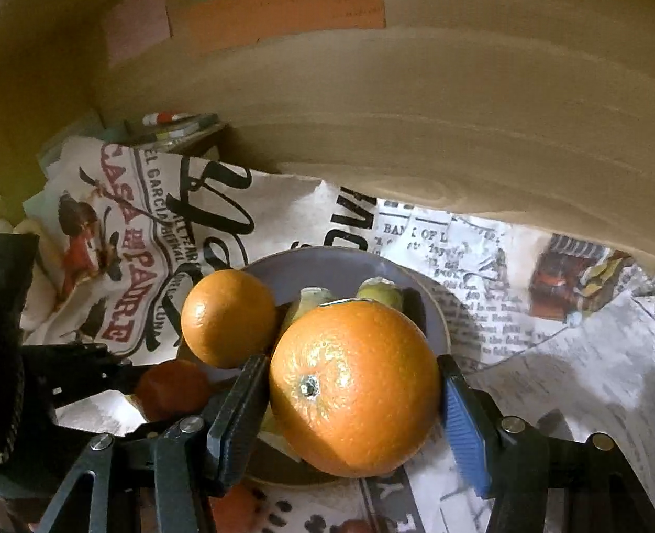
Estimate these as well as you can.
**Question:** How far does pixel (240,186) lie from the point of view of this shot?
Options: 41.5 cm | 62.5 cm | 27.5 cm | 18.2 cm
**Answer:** 27.5 cm

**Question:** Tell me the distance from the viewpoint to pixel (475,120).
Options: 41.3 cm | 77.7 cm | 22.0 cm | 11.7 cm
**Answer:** 22.0 cm

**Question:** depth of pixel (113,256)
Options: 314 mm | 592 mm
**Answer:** 314 mm

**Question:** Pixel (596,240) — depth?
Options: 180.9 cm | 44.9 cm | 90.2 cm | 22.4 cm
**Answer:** 22.4 cm

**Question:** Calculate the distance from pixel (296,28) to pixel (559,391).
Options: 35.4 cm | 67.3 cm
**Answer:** 35.4 cm

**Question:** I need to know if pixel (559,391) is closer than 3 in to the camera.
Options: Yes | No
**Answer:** No

